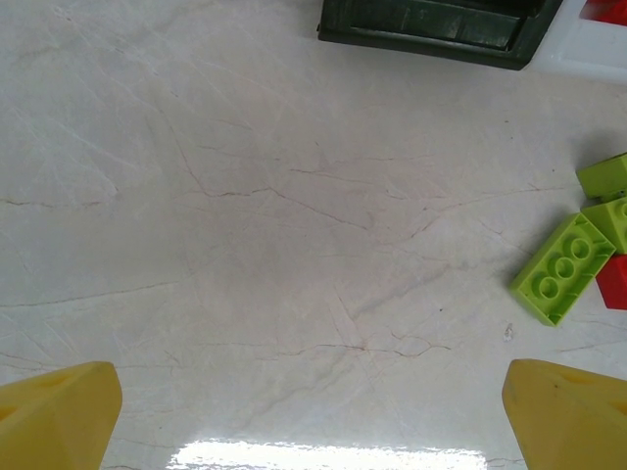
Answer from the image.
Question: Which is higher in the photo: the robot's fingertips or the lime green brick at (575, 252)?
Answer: the lime green brick at (575, 252)

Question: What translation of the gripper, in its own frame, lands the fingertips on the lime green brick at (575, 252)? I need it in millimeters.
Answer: 160 to the right; 36 down; 133 forward

